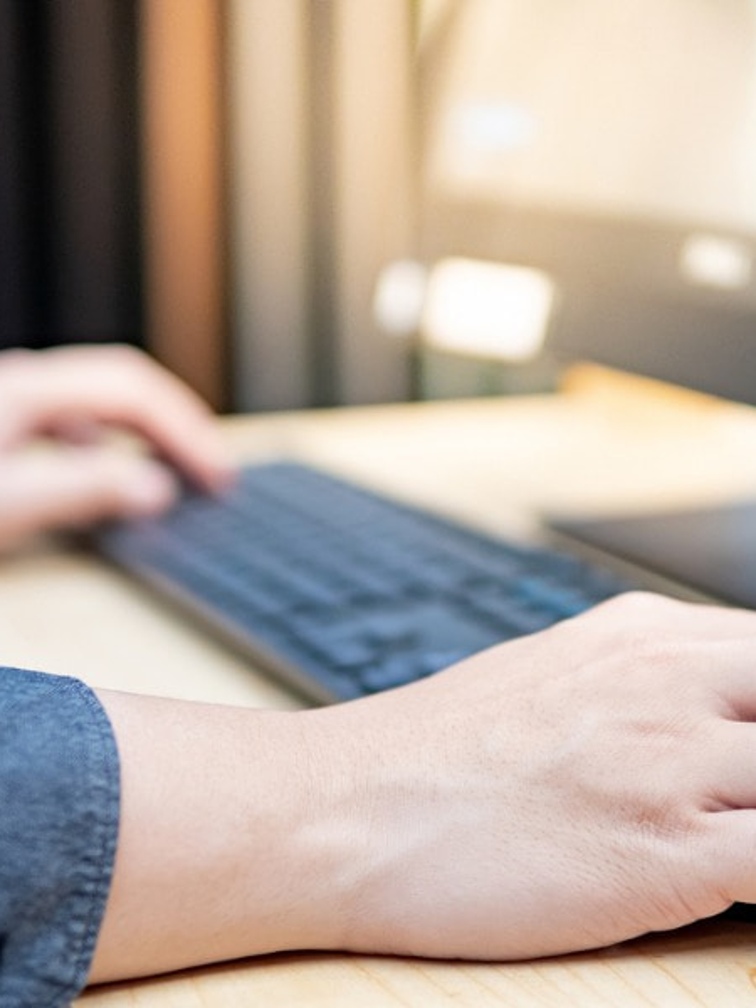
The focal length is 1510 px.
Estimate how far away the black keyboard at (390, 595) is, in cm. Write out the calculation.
Edge pixels: (95, 539), (622, 589)
Physical size ~ 22.6 cm
Size in the image = sqrt((622 - 95)**2 + (589 - 539)**2) = 529 px
Depth = focal length * physical size / size in the image = 1510 * 22.6 / 529 = 64.5 cm
